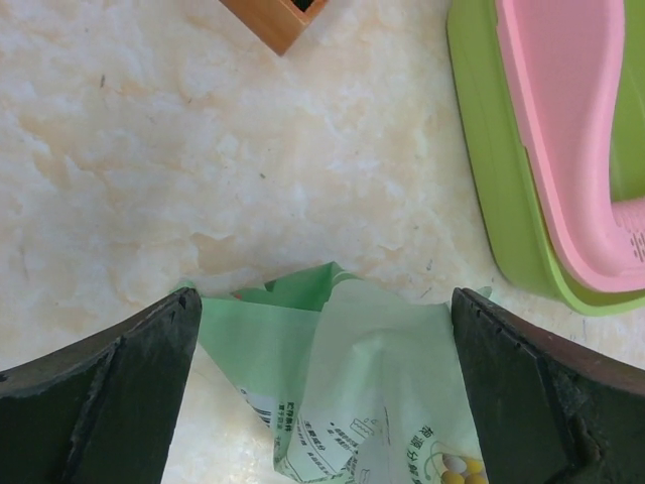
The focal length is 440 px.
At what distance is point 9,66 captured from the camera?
26.1 centimetres

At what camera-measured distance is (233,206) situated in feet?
1.03

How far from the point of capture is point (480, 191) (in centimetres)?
41.0

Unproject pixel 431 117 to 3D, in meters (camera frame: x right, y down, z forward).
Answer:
(0.102, -0.117, 0.407)

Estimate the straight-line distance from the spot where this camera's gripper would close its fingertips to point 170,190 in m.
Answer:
0.19

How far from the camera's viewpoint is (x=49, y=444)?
0.07 meters

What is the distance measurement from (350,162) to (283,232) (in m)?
0.09

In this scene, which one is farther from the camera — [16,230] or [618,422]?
[16,230]

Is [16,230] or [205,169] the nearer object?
[16,230]

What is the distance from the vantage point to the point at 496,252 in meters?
0.41

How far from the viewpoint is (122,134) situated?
28.5cm

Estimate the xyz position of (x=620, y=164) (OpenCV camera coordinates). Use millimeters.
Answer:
(358, -93, 518)

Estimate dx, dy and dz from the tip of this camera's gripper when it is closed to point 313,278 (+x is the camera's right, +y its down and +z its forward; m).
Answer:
(-0.007, 0.007, 0.164)

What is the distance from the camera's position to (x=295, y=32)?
0.31m

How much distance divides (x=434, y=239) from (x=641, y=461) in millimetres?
341

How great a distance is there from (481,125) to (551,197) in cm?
9.6

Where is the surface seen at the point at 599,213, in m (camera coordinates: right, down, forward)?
(0.208, -0.022, 0.324)

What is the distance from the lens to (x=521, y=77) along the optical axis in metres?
0.33

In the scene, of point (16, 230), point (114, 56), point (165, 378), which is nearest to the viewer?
point (165, 378)

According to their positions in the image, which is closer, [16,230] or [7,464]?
[7,464]

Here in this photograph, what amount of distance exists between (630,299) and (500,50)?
0.25 m

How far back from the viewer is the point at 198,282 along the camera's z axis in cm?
29.8

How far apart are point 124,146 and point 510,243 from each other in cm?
31.9

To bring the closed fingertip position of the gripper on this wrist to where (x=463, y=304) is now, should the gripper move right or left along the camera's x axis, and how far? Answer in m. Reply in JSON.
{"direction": "right", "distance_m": 0.044}

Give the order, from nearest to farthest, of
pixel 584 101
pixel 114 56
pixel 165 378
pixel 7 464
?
pixel 7 464 → pixel 165 378 → pixel 114 56 → pixel 584 101

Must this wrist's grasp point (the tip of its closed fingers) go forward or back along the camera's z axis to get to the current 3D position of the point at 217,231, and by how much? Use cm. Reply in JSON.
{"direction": "forward", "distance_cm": 15.9}

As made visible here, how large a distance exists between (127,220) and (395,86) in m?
0.26
